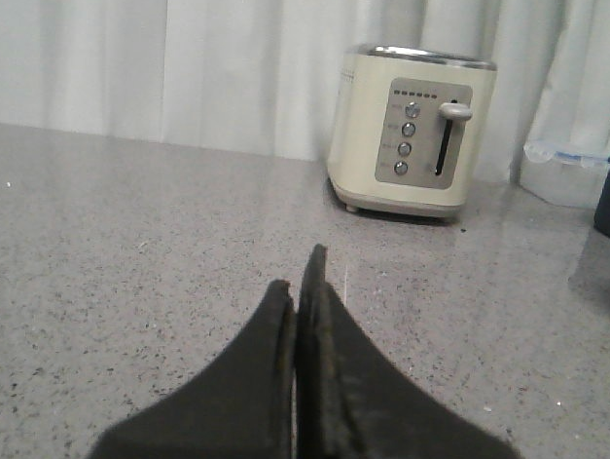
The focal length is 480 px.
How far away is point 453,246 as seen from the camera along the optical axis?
1.580ft

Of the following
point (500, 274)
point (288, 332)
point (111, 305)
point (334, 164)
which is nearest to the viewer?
point (288, 332)

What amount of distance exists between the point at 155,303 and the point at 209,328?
0.046m

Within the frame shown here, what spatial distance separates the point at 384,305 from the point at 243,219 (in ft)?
0.618

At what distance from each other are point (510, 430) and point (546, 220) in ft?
1.389

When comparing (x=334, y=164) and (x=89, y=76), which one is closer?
(x=334, y=164)

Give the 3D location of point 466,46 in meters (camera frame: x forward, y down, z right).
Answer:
(0.727, -0.282, 0.249)

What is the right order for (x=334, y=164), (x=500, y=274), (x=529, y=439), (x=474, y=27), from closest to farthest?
(x=529, y=439), (x=500, y=274), (x=334, y=164), (x=474, y=27)

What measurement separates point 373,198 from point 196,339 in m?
0.284

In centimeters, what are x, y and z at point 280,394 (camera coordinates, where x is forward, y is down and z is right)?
(7.4, 2.5, -0.4)

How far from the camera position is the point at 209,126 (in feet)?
2.478

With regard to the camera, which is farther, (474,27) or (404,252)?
(474,27)

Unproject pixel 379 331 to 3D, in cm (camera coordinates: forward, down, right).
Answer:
(31.5, 6.6, 4.9)

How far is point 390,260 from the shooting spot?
42.6 cm

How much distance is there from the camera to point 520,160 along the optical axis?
2.524ft

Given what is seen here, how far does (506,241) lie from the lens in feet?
1.683

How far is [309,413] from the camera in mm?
85

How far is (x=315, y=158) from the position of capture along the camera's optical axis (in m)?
0.782

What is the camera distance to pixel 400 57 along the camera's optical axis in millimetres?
462

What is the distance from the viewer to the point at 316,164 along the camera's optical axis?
760 millimetres

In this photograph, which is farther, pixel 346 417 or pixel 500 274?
pixel 500 274

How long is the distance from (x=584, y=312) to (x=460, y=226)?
0.597 ft

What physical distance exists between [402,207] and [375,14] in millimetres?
358
